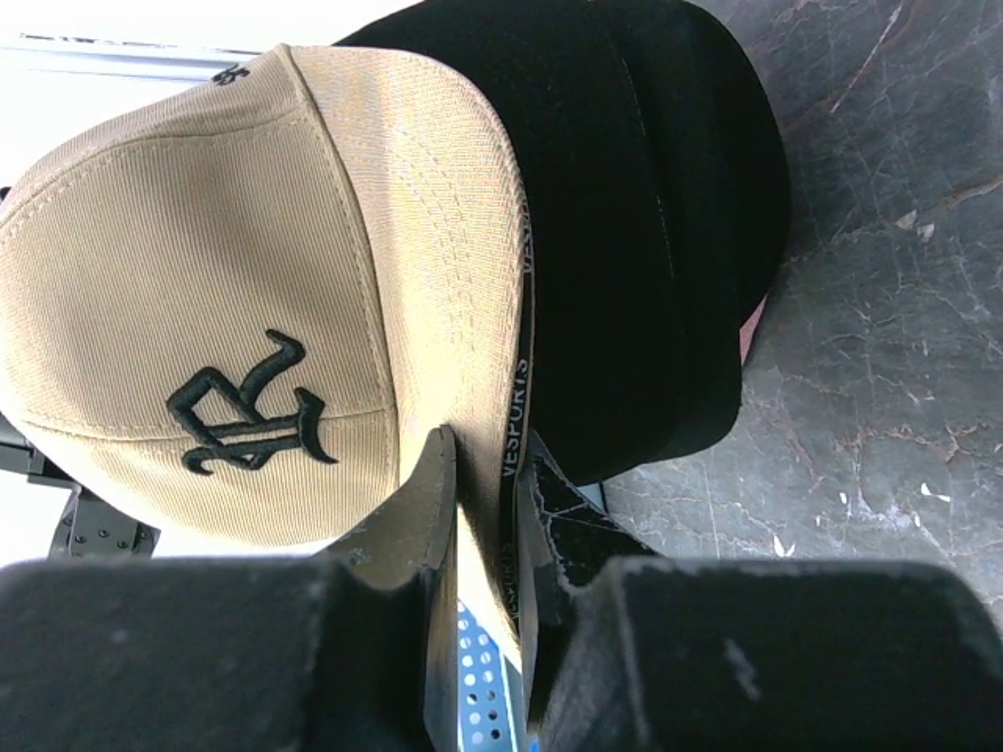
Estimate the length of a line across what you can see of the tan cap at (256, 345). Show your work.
Actual size ≈ 14.3 cm
Endpoints: (245, 540), (275, 51)
Size in the image = √((275 − 245)² + (540 − 51)²) = 490 px
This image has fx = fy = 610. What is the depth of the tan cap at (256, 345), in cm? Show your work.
Distance = focal length × actual size ÷ size in the image = 610 × 14.3 ÷ 490 = 17.8 cm
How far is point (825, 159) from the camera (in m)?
0.20
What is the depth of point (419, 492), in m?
0.10
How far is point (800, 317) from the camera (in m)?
0.22
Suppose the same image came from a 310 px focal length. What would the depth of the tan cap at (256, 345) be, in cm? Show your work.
Distance = focal length × actual size ÷ size in the image = 310 × 14.3 ÷ 490 = 9.0 cm
